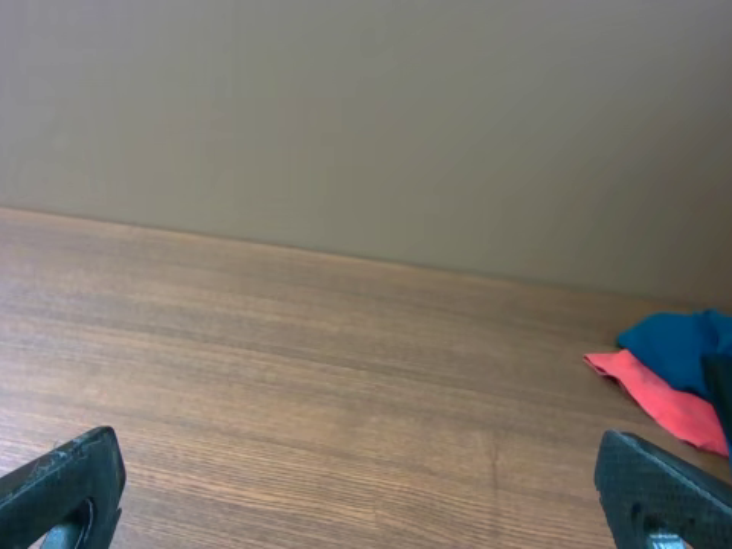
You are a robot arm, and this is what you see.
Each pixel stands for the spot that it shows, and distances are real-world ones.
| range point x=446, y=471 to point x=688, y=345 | 263 mm. |
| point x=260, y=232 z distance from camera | 618 mm. |
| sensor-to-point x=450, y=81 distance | 507 mm. |
